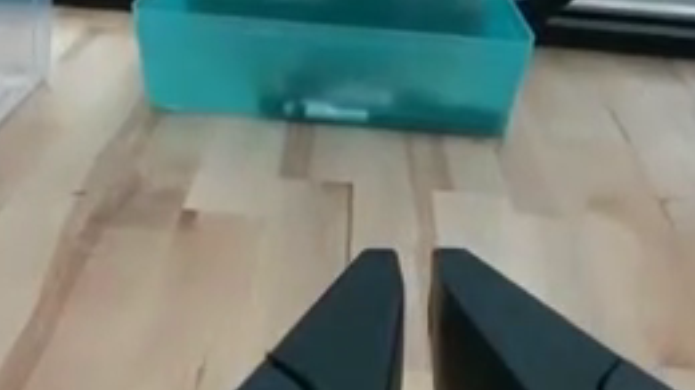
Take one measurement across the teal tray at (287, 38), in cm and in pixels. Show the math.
Actual size ≈ 24.3 cm
Edges: (138, 25), (527, 56)
Size in the image = sqrt((527 - 138)^2 + (56 - 25)^2) = 390 px
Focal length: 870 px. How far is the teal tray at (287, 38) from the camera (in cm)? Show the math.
Distance = focal length * actual size / size in the image = 870 * 24.3 / 390 = 54.2 cm
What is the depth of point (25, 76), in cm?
56.0
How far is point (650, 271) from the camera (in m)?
0.428
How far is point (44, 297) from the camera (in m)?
0.372
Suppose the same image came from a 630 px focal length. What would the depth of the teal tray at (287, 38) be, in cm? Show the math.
Distance = focal length * actual size / size in the image = 630 * 24.3 / 390 = 39.3 cm
